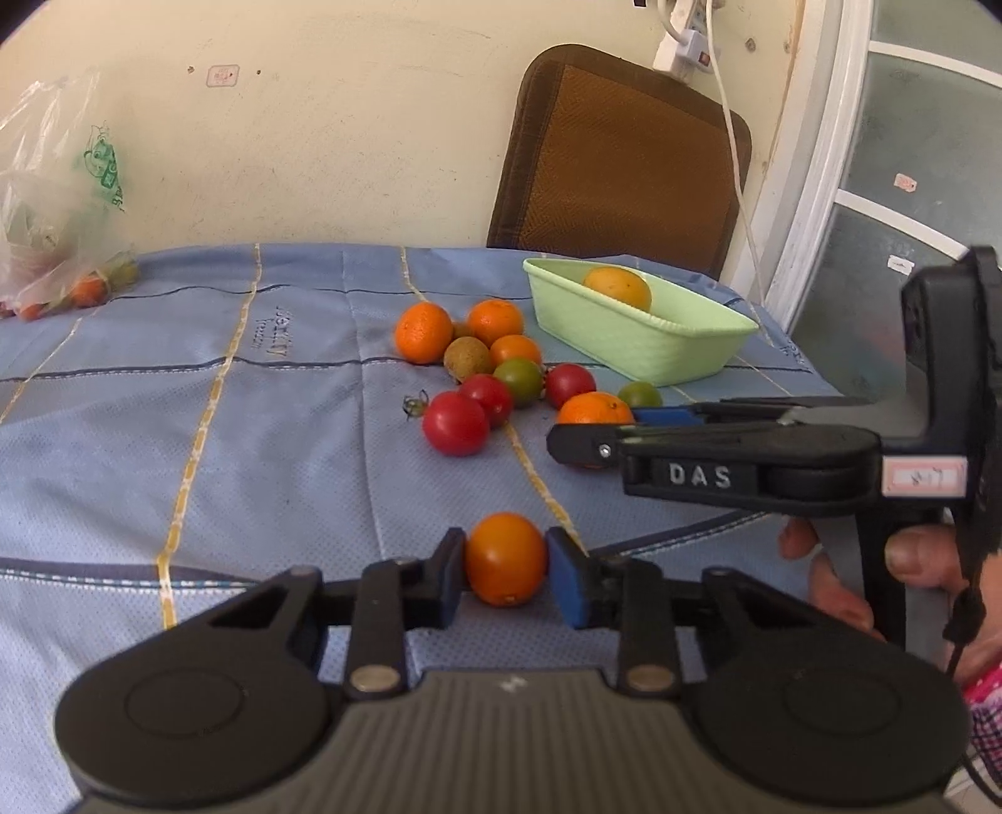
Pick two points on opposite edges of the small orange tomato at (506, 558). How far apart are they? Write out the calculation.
Physical size ≈ 3.1 cm
Edge pixels: (506, 511), (506, 607)
Size in pixels = 607 - 511 = 96 px
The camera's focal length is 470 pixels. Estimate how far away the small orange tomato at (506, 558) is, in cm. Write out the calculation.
Depth = focal length × physical size / size in pixels = 470 × 3.1 / 96 = 15.2 cm
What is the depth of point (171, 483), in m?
0.16
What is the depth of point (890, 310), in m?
0.46
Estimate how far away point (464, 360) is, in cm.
26.9
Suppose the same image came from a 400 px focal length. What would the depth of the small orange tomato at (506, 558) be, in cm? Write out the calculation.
Depth = focal length × physical size / size in pixels = 400 × 3.1 / 96 = 12.9 cm
